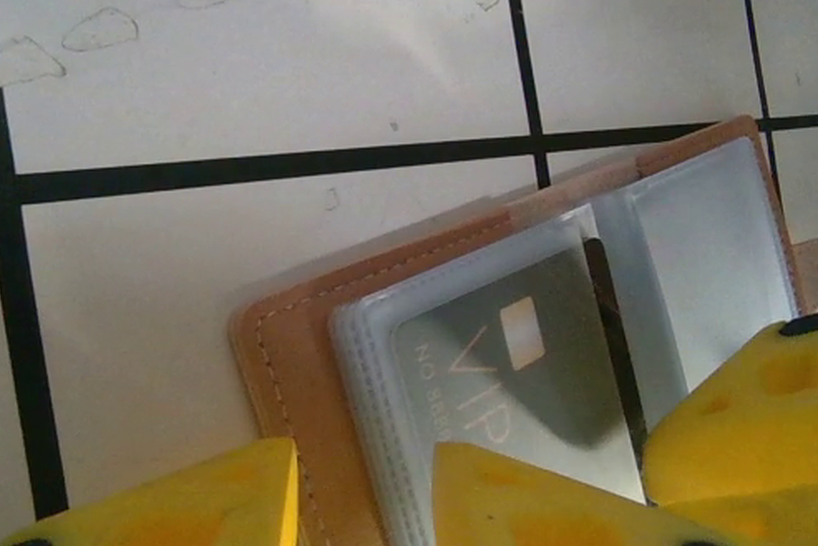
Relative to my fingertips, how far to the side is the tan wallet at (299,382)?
1.0 cm left
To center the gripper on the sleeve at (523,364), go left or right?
right
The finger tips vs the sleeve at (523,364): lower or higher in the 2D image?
lower
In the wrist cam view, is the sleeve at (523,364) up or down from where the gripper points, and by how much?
0.1 cm up
